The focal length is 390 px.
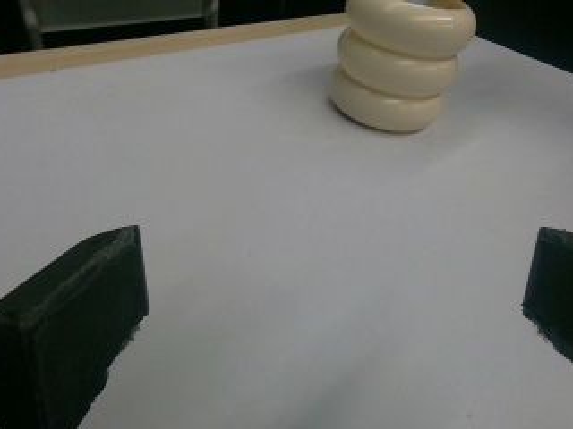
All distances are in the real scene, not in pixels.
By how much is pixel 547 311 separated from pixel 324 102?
0.991 feet

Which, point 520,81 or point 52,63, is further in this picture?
point 520,81

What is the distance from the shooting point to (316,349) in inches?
6.89

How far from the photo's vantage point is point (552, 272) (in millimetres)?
77

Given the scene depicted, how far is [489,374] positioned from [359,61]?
0.234 meters

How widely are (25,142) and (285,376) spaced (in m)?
0.220

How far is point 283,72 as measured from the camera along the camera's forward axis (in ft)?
1.279

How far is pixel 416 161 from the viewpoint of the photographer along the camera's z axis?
1.002ft

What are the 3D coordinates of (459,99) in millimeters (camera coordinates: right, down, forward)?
(187, -125, 411)

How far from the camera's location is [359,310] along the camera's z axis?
0.194 m

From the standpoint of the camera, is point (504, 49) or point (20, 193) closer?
point (20, 193)

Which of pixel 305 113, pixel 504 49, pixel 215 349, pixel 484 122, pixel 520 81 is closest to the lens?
pixel 215 349

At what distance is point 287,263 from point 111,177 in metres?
0.121

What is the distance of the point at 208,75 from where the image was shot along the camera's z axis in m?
0.361

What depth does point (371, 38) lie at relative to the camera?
0.287 meters

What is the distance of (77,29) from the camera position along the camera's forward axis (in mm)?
1493

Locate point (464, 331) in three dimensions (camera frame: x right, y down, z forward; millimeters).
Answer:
(91, 60, 194)

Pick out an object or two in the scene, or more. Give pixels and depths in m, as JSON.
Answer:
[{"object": "cup", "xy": [400, 67], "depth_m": 0.290}]
